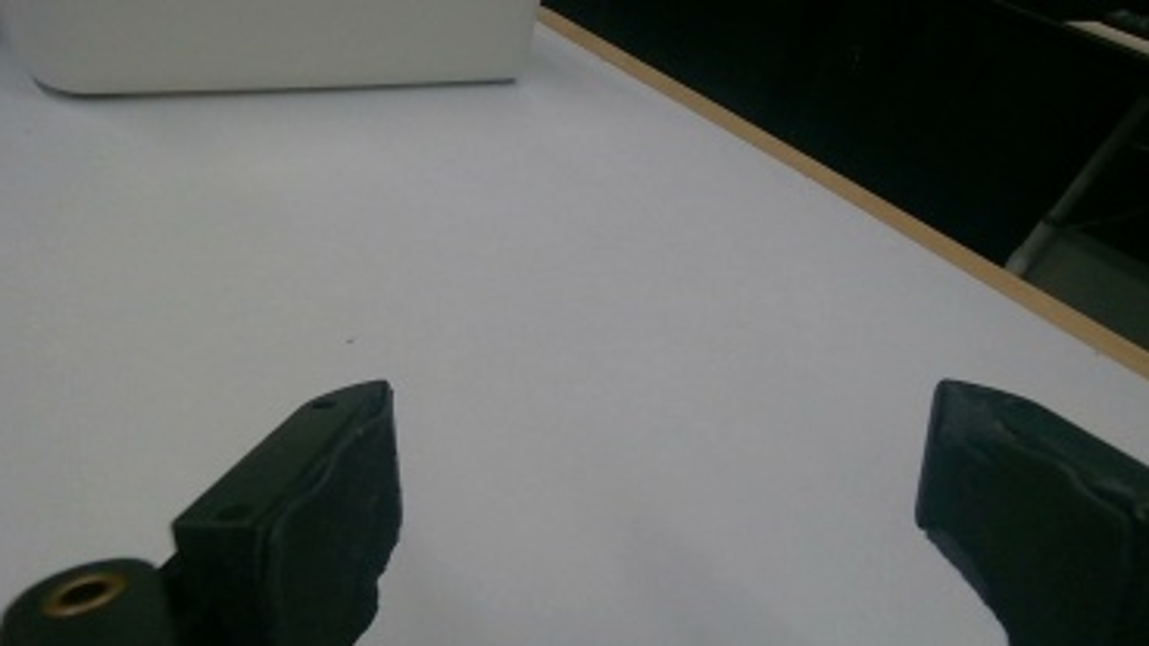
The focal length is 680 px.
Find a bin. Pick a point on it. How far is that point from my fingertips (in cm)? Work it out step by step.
Where the fingertips would meet: at (651, 413), depth ≈ 11.2 cm
Bin: at (266, 45), depth ≈ 33.3 cm
Forward = object depth − fingertip depth = 33.3 − 11.2 = 22.1 cm
Right of the fingertips ≈ -17.2 cm
Down from the fingertips ≈ -16.9 cm
Straight-line distance = √(forward² + right² + down²) = √(22.1² + (-17.2)² + (-16.9)²) = 32.7 cm
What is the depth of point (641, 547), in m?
0.196
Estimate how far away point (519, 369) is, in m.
0.240
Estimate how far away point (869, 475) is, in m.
0.243
